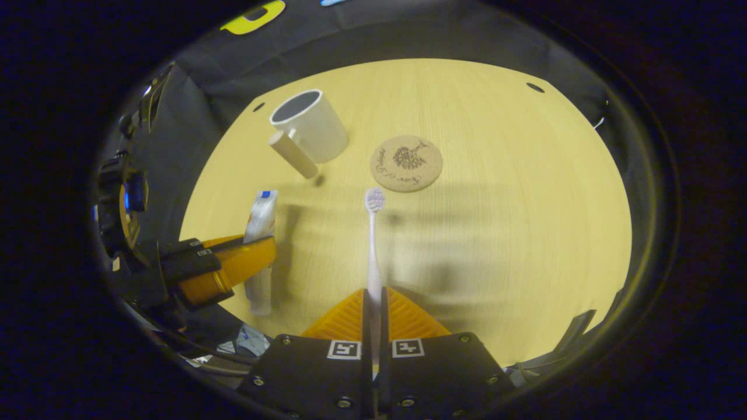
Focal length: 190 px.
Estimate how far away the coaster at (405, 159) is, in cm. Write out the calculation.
Real size ≈ 10.0 cm
Edge pixels: (370, 163), (442, 163)
Size in pixels = 442 - 370 = 72 px
Depth = focal length · real size / size in pixels = 190 · 10.0 / 72 = 26.4 cm
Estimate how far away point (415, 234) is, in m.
0.214
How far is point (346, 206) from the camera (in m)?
0.249
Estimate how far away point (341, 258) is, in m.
0.226
